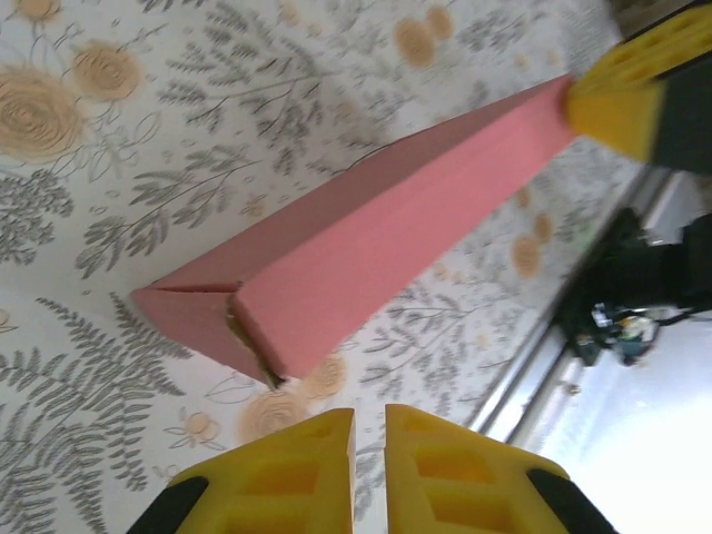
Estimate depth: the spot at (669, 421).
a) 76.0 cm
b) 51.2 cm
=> b)
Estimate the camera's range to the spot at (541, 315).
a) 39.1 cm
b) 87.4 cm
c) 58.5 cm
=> a)
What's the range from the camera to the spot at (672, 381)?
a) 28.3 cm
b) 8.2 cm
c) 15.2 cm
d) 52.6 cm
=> d)
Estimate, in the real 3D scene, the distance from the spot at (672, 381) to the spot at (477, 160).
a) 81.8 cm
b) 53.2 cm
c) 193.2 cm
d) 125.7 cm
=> b)
